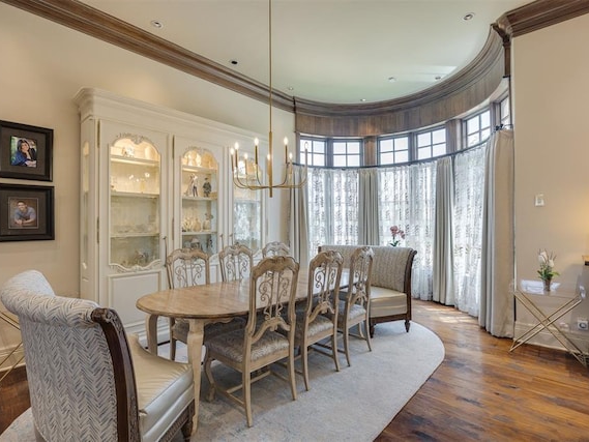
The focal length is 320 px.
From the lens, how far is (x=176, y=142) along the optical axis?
3619 mm

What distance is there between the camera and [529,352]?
10.2 ft

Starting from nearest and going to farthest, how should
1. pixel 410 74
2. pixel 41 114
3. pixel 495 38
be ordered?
pixel 41 114, pixel 495 38, pixel 410 74

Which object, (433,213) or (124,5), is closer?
(124,5)

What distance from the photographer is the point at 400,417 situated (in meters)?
2.13

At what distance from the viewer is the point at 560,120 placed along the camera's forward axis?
123 inches

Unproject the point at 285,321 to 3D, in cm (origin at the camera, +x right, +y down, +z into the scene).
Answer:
(-7, 78, 249)

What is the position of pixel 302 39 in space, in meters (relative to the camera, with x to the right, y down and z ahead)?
(0.10, -2.08, 3.66)

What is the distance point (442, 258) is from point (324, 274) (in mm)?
3145

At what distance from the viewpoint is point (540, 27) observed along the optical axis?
321 centimetres

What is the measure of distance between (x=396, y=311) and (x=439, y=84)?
350 cm

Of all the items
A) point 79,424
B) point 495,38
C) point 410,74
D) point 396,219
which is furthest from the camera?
point 396,219

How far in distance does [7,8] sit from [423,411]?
4675 millimetres

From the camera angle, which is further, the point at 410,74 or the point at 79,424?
the point at 410,74

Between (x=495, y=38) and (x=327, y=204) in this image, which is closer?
(x=495, y=38)

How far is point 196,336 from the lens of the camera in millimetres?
2020

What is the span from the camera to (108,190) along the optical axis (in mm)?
3110

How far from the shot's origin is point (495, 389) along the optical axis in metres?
2.44

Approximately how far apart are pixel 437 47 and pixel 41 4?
13.5 feet

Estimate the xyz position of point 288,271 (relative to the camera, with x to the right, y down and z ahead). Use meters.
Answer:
(-0.05, 0.39, 2.46)

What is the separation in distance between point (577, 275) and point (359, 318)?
83.9 inches

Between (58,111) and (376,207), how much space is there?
15.1 feet

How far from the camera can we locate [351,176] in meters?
5.84
